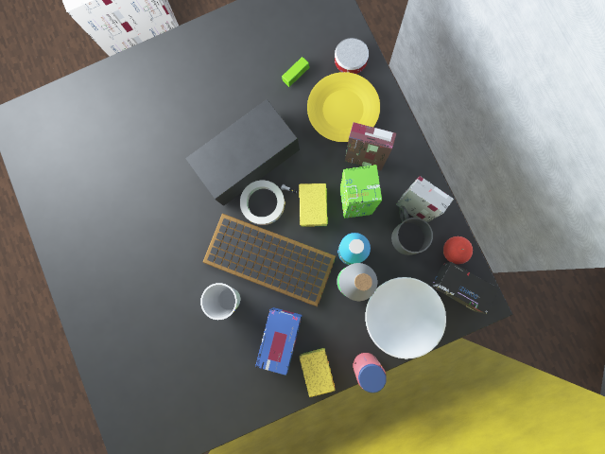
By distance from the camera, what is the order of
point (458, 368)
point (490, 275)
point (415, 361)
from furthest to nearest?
point (415, 361) > point (458, 368) > point (490, 275)

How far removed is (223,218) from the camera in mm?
1093

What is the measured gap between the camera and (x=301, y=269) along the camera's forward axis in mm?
1065

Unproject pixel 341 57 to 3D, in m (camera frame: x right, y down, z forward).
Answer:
(0.098, -0.425, 1.107)

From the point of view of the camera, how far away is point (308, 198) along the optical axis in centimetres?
106.9

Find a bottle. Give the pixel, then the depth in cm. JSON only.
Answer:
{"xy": [358, 282], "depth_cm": 77.4}

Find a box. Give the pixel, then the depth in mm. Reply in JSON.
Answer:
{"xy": [244, 152], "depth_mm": 1029}

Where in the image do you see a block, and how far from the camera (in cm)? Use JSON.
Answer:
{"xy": [295, 72], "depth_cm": 111.5}

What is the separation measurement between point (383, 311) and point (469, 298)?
197 mm

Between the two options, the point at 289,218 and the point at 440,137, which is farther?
the point at 440,137

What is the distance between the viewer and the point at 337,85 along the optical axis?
112.5 centimetres

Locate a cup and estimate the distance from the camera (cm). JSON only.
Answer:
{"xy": [219, 301], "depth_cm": 107.8}

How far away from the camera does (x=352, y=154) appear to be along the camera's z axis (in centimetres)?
103.7

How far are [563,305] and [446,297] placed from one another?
1.137 m

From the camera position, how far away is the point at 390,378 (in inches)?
60.68

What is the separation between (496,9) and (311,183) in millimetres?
652

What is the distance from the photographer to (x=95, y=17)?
1714mm

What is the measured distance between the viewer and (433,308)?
3.379ft

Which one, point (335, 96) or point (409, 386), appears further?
point (409, 386)

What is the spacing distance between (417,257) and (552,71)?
1.743 ft

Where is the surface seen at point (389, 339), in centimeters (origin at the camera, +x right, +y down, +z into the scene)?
(20.5, 26.3, 103.8)
